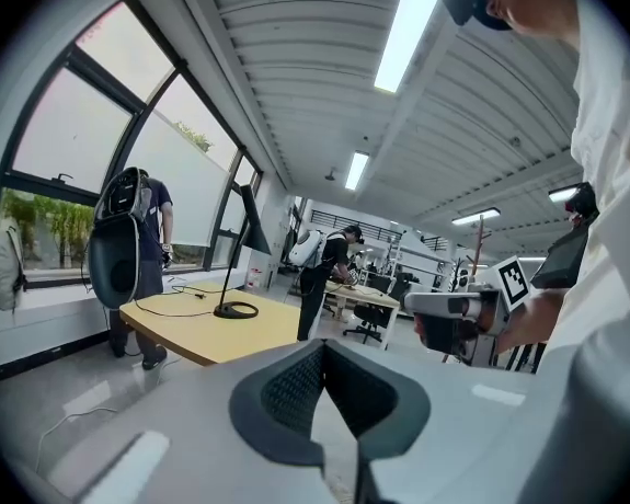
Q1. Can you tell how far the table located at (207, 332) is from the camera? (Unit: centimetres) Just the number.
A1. 45

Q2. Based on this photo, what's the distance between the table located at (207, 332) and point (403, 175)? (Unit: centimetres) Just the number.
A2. 344

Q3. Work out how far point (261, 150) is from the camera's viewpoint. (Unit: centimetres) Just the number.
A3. 262

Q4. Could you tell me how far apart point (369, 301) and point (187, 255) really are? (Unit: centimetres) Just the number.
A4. 254

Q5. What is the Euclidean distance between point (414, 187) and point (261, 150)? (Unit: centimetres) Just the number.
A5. 302

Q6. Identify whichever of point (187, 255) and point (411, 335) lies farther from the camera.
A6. point (411, 335)

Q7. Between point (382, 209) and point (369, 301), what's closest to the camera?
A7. point (369, 301)

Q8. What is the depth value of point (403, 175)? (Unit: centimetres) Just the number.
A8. 270

